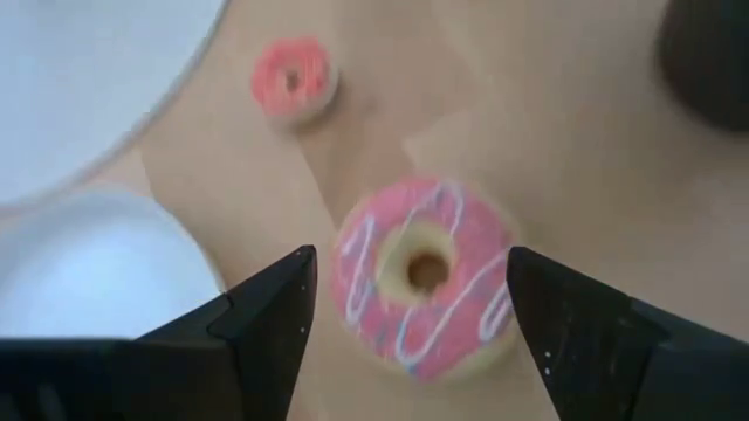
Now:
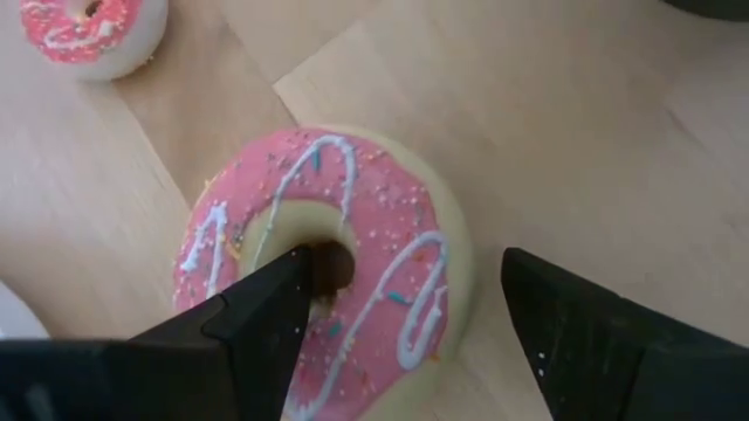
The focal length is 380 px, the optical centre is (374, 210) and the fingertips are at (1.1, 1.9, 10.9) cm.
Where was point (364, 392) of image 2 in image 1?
[454, 352]
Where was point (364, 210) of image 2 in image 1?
[465, 234]
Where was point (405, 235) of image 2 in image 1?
[491, 254]
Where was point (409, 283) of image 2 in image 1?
[490, 285]
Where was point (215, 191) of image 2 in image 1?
[368, 208]
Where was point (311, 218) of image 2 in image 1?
[429, 235]
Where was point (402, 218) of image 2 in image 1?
[490, 242]
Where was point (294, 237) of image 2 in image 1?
[414, 246]
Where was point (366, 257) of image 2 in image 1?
[463, 265]
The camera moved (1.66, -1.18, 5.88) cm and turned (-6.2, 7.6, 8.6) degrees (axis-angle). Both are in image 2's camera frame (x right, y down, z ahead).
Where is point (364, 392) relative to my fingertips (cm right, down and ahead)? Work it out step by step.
Match in image 1: (454, 352)
Lens distortion: small
With the camera's turn undone = (454, 352) rotated by (6.2, -7.6, -8.6) degrees = (417, 295)
Shift in y = 295 - 392 = -97 px
Pixels from centre = 295 - 210 = 85 px
Depth = (focal length × move down - pixels from centre × move ahead) / shift = (380 × (-1.18) - 85 × 5.88) / (-97) = (-448.4 - 499.8) / (-97) = -948.2 / (-97) = 9.8 cm
Right of the camera = (x - centre x) × depth / focal length = (364 - 374) × 9.8 / 380 = -0.3 cm
Down from the camera = (y - centre y) × depth / focal length = (392 - 210) × 9.8 / 380 = 4.7 cm
From the fingertips = (right, down, depth) - fingertips = (-0.3, 4.7, 9.8) - (1.1, 1.9, 10.9) = (-1.4, 2.8, -1.1) cm
Would the fingertips close on that exact spot? no
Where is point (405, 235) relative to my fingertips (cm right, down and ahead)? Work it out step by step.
Match in image 1: (491, 254)
Lens distortion: small
With the camera's turn undone = (491, 254) rotated by (6.2, -7.6, -8.6) degrees = (439, 198)
Shift in y = 198 - 235 = -37 px
Pixels from centre = 198 - 210 = -12 px
Depth = (focal length × move down - pixels from centre × move ahead) / shift = (380 × (-1.18) - (-12) × 5.88) / (-37) = (-448.4 - (-70.56)) / (-37) = -377.84 / (-37) = 10.2 cm
Right of the camera = (x - centre x) × depth / focal length = (405 - 374) × 10.2 / 380 = 0.8 cm
Down from the camera = (y - centre y) × depth / focal length = (235 - 210) × 10.2 / 380 = 0.7 cm
From the fingertips = (right, down, depth) - fingertips = (0.8, 0.7, 10.2) - (1.1, 1.9, 10.9) = (-0.3, -1.2, -0.7) cm
Would the fingertips close on that exact spot? maybe
